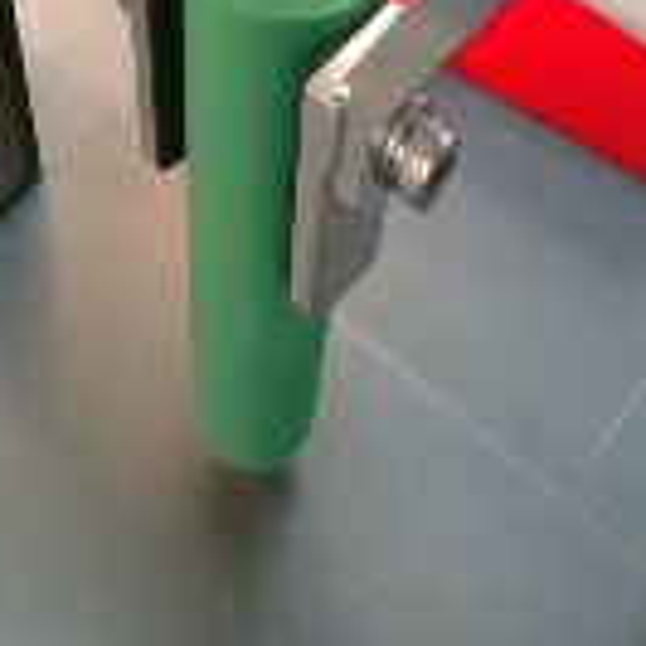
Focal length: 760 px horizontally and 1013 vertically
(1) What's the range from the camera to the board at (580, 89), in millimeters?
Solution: about 273 millimeters
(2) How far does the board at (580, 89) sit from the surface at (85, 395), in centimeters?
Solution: about 18.3 centimeters
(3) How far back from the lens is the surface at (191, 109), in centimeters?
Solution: about 13.8 centimeters
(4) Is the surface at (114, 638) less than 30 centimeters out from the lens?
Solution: yes
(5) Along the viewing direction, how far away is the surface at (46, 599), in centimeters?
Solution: about 18.5 centimeters
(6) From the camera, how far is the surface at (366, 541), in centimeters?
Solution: about 20.5 centimeters
